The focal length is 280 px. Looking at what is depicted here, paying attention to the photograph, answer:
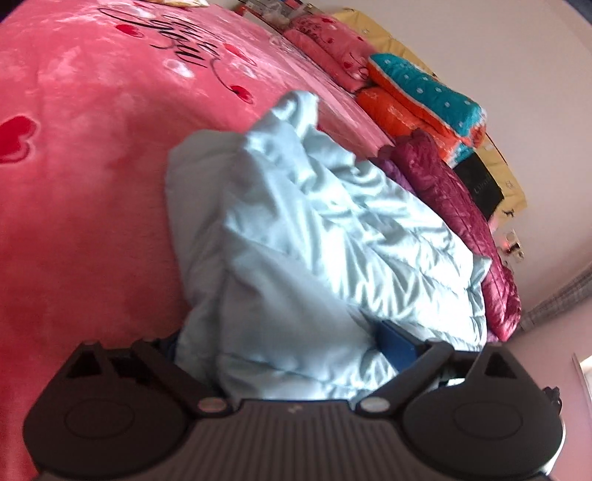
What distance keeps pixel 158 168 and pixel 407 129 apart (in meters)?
1.253

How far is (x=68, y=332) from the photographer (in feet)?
0.278

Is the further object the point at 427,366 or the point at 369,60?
the point at 369,60

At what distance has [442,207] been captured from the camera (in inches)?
16.43

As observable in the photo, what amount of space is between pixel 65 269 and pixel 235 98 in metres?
0.299

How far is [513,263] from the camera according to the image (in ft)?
4.865

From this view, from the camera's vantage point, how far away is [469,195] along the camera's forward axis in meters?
0.560

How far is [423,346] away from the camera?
0.094 meters

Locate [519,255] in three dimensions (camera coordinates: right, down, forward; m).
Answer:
(1.573, -0.029, 1.440)

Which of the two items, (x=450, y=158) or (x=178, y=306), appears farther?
(x=450, y=158)

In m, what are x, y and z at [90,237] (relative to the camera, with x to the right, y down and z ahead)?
(-0.103, -0.011, 0.111)

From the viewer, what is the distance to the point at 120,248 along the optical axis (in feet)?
0.401

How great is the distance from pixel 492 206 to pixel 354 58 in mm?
1090

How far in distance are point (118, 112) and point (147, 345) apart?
184 millimetres

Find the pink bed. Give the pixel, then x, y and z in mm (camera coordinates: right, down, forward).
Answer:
(81, 177), at (-123, -47, 119)

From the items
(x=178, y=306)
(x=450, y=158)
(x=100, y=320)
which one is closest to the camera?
(x=100, y=320)

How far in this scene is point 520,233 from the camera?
1398 mm

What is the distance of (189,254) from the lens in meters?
0.129
